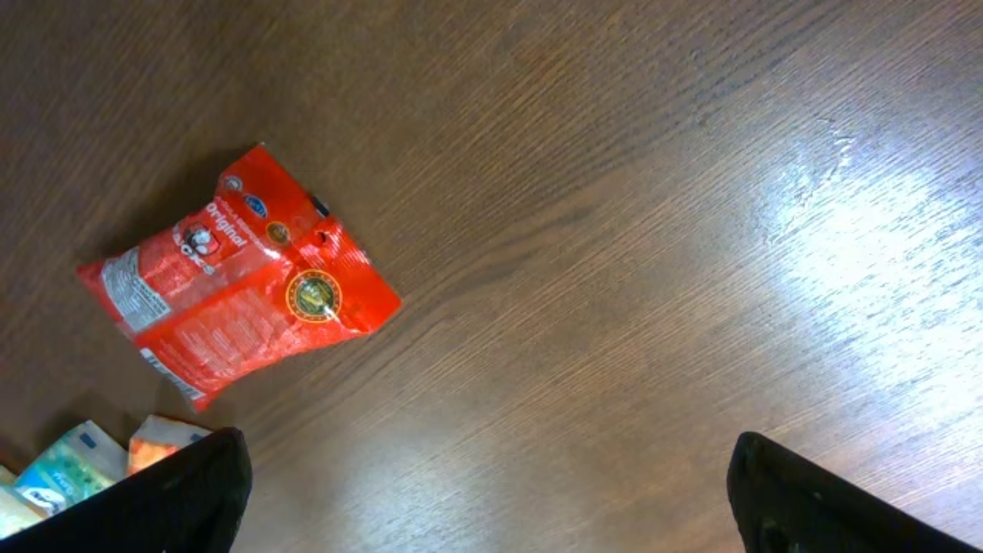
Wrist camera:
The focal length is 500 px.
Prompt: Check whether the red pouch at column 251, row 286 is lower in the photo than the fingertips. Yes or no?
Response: No.

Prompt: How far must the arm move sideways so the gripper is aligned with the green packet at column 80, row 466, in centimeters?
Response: I'd say 27.7 cm to the left.

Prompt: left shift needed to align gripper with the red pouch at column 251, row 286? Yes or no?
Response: yes

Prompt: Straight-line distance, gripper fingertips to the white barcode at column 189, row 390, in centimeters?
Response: 26.7 cm.

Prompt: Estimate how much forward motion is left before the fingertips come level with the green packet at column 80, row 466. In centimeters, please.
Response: 17.7 cm or so.

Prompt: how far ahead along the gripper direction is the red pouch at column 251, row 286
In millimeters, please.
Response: About 156 mm along the axis.

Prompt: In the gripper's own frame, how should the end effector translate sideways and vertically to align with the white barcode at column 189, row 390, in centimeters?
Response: Move 17.7 cm to the left and 11.3 cm down.

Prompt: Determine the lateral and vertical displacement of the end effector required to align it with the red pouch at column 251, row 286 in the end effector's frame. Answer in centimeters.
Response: To center the red pouch at column 251, row 286 on the tool axis, the gripper moves 12.1 cm to the left and 4.0 cm down.

